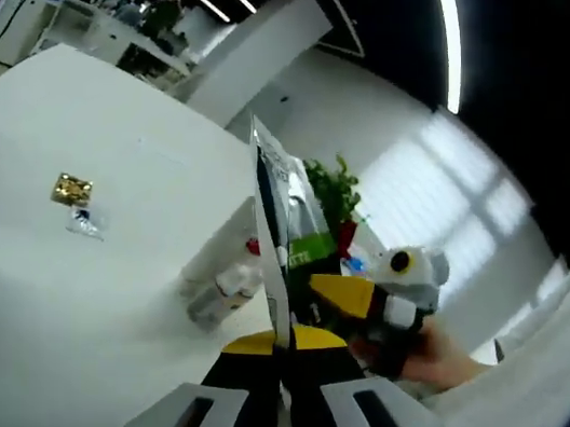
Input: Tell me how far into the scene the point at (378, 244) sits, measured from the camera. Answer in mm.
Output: 2315 millimeters
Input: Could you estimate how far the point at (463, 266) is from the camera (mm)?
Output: 1777 millimeters
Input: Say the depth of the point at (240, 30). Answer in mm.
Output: 2294 millimeters
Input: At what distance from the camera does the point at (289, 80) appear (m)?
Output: 3.392 meters
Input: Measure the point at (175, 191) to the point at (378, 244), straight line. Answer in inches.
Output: 89.1 inches
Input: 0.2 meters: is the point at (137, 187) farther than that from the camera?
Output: yes
